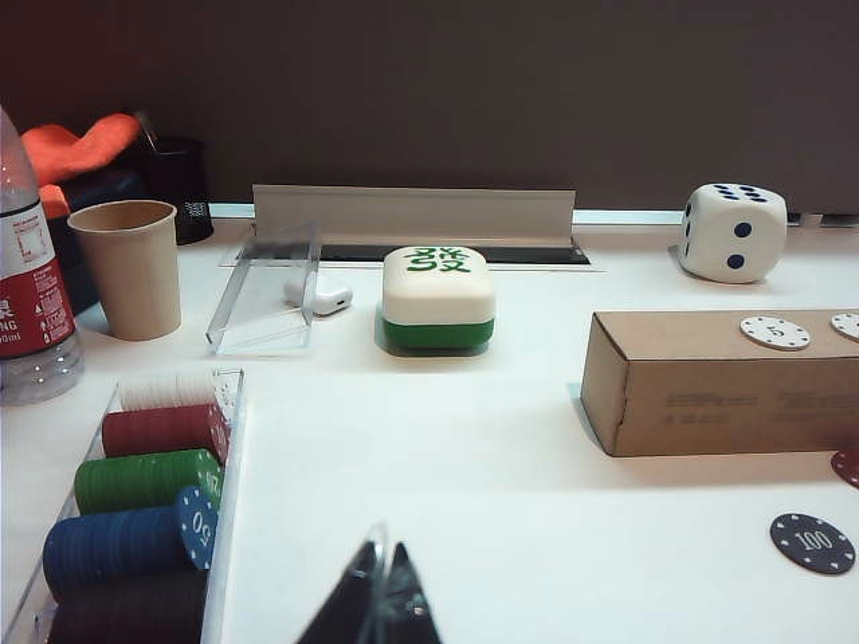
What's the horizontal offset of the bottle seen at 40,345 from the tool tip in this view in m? 0.247 left
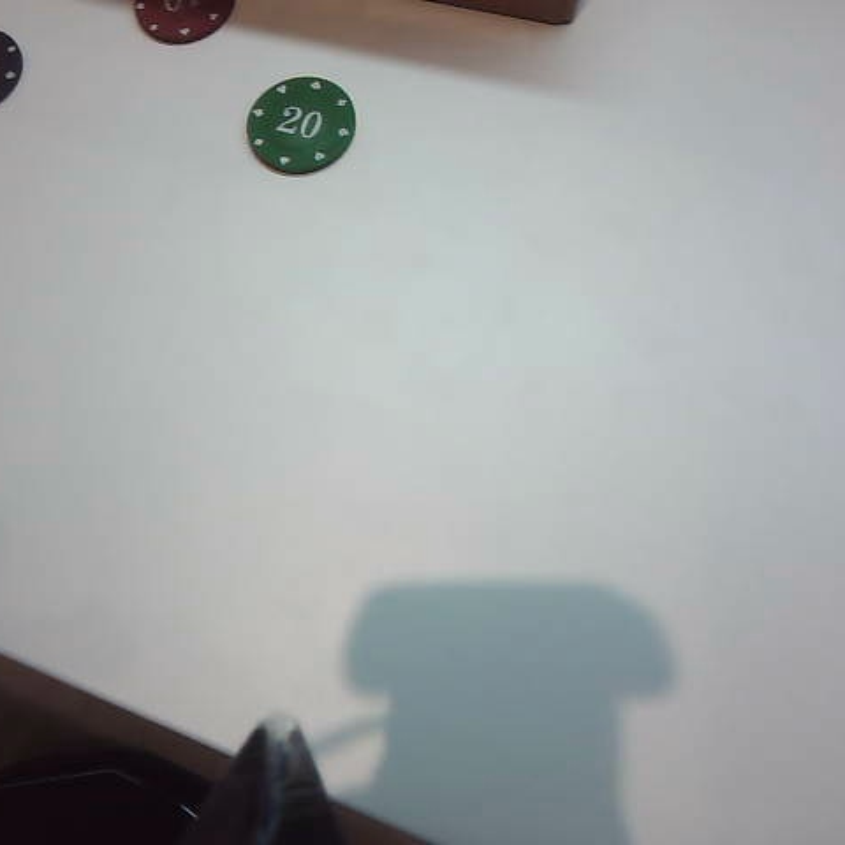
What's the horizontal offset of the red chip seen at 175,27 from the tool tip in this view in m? 0.063 left
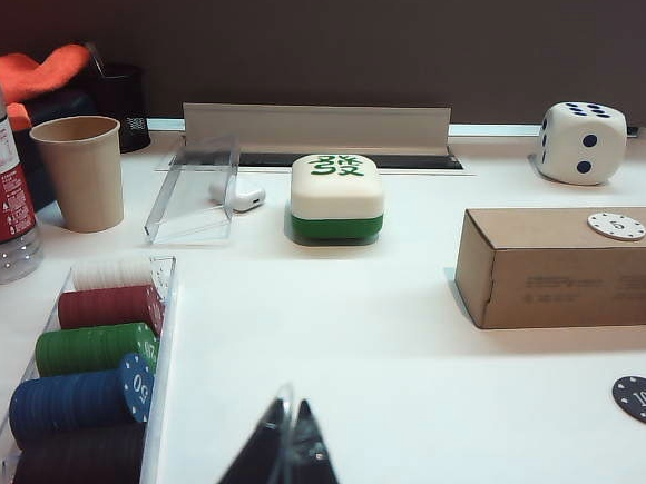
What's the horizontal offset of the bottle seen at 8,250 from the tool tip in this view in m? 0.248 left
